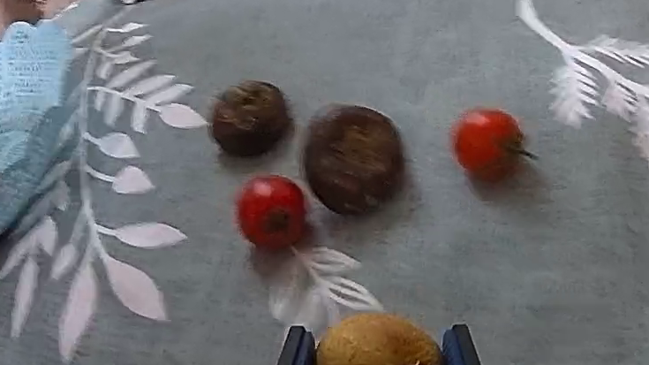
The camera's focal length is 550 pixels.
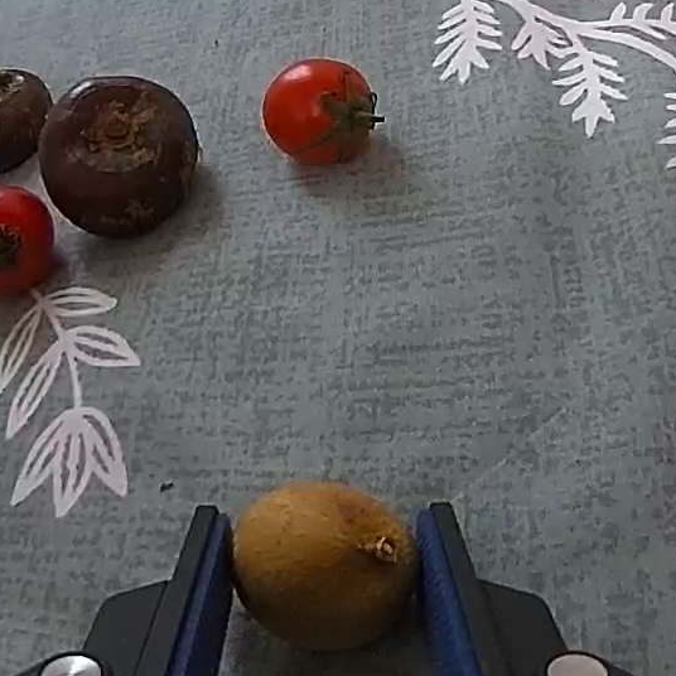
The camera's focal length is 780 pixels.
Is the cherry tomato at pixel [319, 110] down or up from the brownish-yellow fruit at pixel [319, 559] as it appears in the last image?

Up

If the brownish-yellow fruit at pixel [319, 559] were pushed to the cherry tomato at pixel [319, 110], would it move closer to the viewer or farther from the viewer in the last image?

Farther

